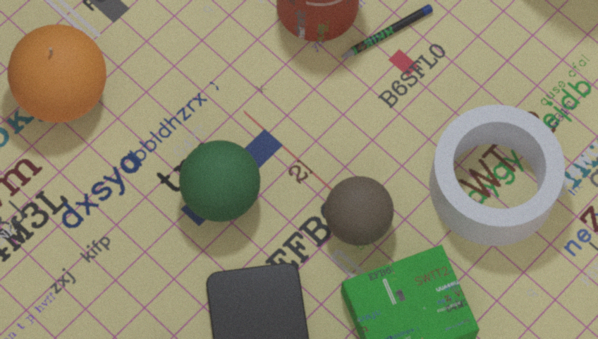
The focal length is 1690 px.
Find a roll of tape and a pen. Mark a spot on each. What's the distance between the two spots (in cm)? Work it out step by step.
Roll of tape: pixel (511, 135), depth ≈ 140.8 cm
Pen: pixel (388, 31), depth ≈ 146.0 cm
Gap in the image plane ≈ 13.5 cm
Depth gap = 146.0 − 140.8 = 5.2 cm
Total distance = √(gap in the image plane² + depth gap²) = √(13.5² + 5.2²) = 14.5 cm
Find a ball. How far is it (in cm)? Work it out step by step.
Pixel: (359, 210)
Opposite edges: (334, 186), (383, 235)
Apparent span = √((383 − 334)² + (235 − 186)²) = 69 px
True span ≈ 5.5 cm
Distance = focal length × true span / apparent span = 1690 × 5.5 / 69 = 134.7 cm
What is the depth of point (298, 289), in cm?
137.3
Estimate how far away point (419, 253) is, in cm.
136.4
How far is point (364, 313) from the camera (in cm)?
134.5
